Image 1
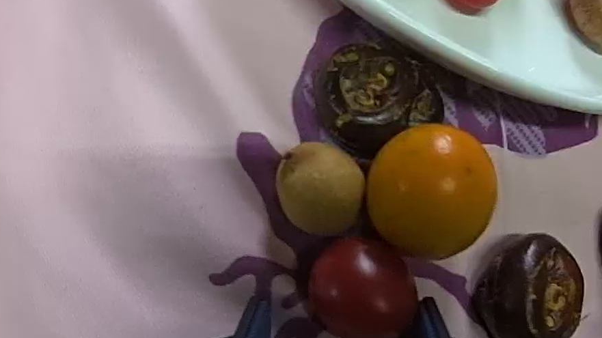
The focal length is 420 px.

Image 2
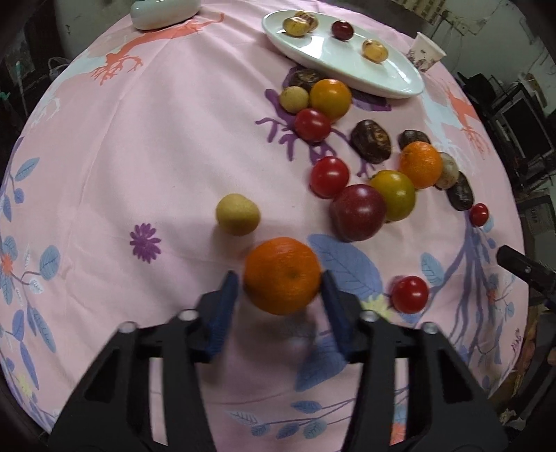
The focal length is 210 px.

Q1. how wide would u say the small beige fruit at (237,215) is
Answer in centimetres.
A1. 2.9cm

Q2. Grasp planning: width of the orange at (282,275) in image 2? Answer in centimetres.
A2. 4.3cm

